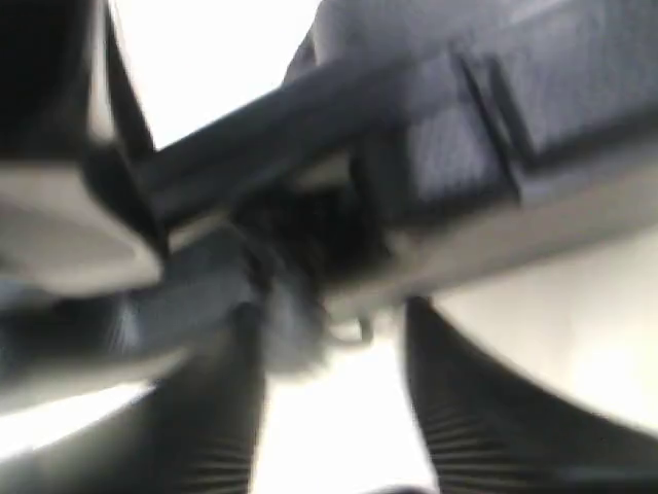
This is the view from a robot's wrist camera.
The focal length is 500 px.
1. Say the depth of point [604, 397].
That's 9.1 in.
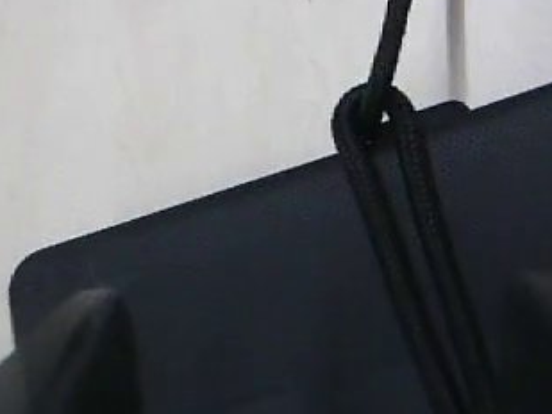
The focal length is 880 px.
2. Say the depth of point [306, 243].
That's 9.7 in.
